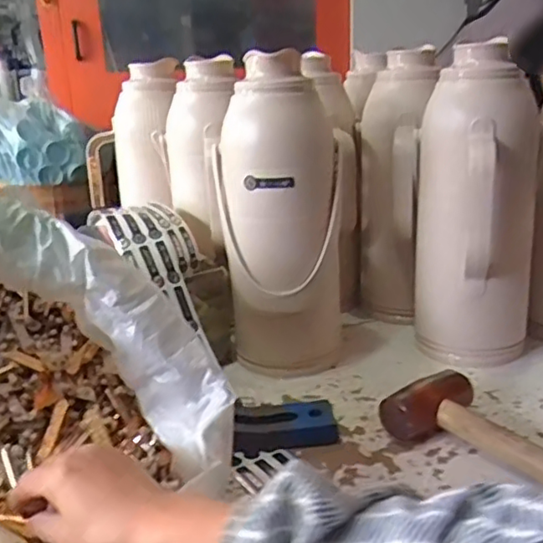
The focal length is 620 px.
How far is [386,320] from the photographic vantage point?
89.3cm

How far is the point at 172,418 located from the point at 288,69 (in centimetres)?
41.8

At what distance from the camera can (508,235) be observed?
27.12 inches

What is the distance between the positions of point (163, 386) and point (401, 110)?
0.519m

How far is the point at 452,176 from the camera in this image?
67.3 centimetres

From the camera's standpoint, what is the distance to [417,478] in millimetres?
534

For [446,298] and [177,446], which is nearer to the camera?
[177,446]

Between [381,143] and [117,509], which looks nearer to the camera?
[117,509]

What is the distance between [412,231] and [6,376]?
0.493m

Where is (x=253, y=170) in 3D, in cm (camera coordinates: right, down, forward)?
(-2.0, -11.1, 68.0)

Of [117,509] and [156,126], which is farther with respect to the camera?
[156,126]

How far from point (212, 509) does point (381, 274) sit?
21.88 inches

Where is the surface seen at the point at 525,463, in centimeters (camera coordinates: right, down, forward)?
(21.4, 16.2, 51.2)

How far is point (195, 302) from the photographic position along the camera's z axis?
722 millimetres

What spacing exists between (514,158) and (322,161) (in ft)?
0.686

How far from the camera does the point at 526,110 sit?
2.174 ft

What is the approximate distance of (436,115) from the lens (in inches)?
27.02

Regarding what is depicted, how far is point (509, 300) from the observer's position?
0.712m

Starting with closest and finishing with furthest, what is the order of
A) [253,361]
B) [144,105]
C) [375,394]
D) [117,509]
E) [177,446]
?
1. [117,509]
2. [177,446]
3. [375,394]
4. [253,361]
5. [144,105]

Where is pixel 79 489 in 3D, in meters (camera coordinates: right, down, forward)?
(-0.117, 0.133, 0.377)

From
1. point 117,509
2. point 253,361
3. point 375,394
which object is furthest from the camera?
point 253,361

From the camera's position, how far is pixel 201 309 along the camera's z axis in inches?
28.75

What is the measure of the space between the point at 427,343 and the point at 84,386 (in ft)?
1.402
